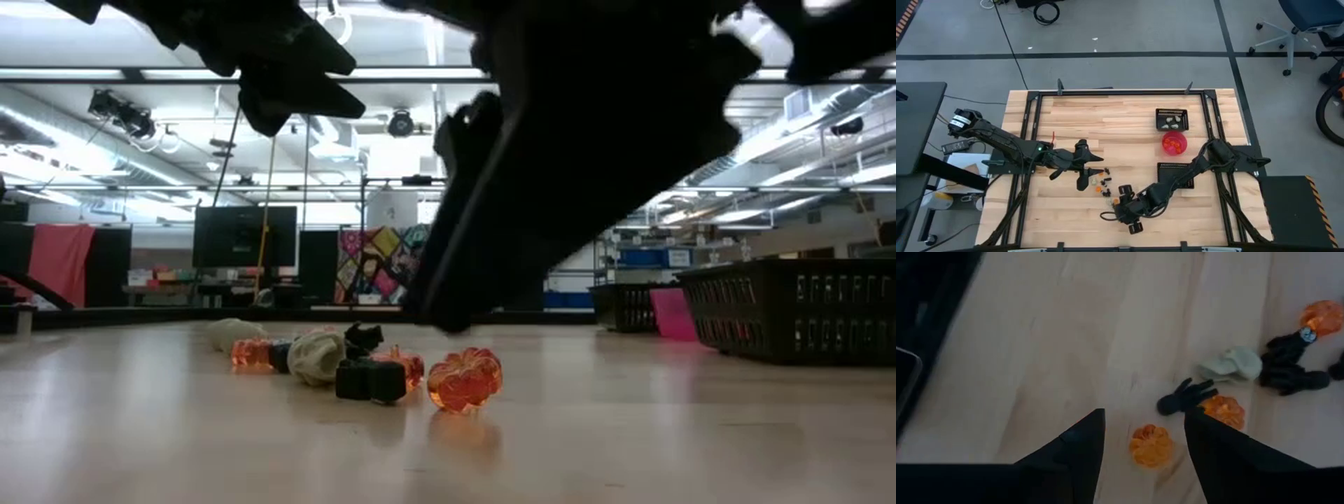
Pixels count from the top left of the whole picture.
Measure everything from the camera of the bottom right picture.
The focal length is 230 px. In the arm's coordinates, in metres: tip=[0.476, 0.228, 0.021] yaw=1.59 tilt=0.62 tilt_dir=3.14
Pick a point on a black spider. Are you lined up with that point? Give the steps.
Black spider: at (1186, 397)
Where the gripper would land if it went straight down: (1137, 422)
Offset right in the picture ≈ 0.026 m
Offset up in the picture ≈ 0.012 m
Picture right, in the arm's axes = (cos(yaw), sin(yaw)) = (cos(1.59), sin(1.59)) = (-0.019, 1.000)
Picture up, in the arm's axes = (-sin(yaw), cos(yaw)) = (-1.000, -0.019)
Move = offset right × picture right + offset up × picture up = 0.026 × (-0.019, 1.000) + 0.012 × (-1.000, -0.019) = (-0.012, 0.026) m
New position = tip + move = (0.476, 0.228) + (-0.012, 0.026) = (0.464, 0.254) m
Length of the move = √((-0.012)² + 0.026²) = 0.029 m
Lined up (within 0.02 m)? 0.029 ≥ 0.02, so no
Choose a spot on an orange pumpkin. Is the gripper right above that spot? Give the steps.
Orange pumpkin: at (1151, 446)
Where the gripper would land if it went straight down: (1137, 422)
Offset right in the picture ≈ 0.007 m
Offset up in the picture ≈ -0.013 m
Picture right, in the arm's axes = (cos(yaw), sin(yaw)) = (cos(1.59), sin(1.59)) = (-0.019, 1.000)
Picture up, in the arm's axes = (-sin(yaw), cos(yaw)) = (-1.000, -0.019)
Move = offset right × picture right + offset up × picture up = 0.007 × (-0.019, 1.000) + (-0.013) × (-1.000, -0.019) = (0.013, 0.007) m
New position = tip + move = (0.476, 0.228) + (0.013, 0.007) = (0.489, 0.235) m
Length of the move = √(0.013² + 0.007²) = 0.015 m
Lined up (within 0.02 m)? 0.015 < 0.02, so yes
